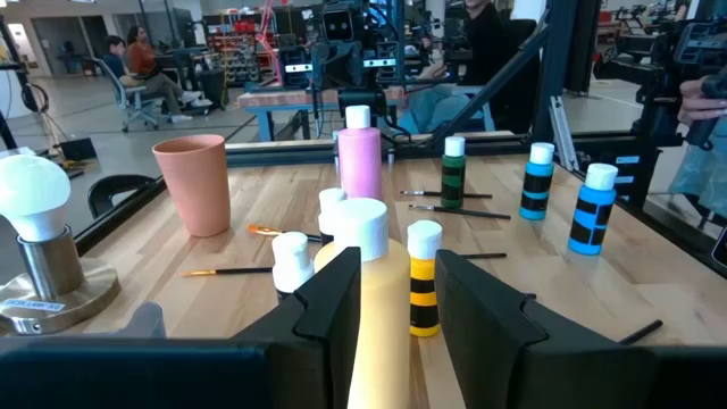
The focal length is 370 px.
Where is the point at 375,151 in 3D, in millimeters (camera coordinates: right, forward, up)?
(11, 423, 64)

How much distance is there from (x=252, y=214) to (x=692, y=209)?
8.982ft

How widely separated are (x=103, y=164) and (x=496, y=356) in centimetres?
441.5

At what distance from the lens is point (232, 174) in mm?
727

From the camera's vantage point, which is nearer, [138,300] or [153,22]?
[138,300]

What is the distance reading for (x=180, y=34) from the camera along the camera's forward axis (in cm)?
457.4

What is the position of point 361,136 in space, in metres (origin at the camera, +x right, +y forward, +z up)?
(-0.004, 0.407, 0.078)

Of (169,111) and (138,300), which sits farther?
(169,111)

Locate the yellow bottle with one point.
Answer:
[366, 330]

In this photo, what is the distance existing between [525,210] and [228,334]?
394mm

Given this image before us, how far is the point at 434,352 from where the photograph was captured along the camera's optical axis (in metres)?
0.300

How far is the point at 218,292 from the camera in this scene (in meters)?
0.387

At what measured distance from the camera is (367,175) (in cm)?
42.9

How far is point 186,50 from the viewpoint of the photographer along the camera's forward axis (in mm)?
4645

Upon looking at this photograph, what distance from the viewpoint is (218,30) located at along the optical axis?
15.835 feet

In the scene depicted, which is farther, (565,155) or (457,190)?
(565,155)

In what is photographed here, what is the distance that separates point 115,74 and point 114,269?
5.101 m

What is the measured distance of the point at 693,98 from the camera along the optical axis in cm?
62.4
